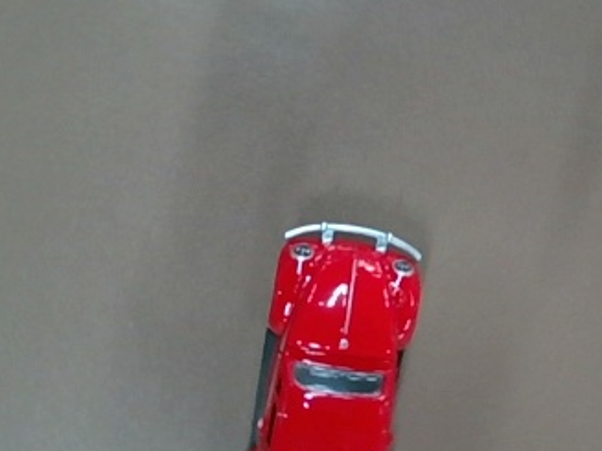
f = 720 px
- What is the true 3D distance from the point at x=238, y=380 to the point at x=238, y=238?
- 5 centimeters
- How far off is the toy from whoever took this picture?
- 21 centimeters
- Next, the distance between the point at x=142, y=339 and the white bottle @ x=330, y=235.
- I can't answer that: there isn't a white bottle in the photo.
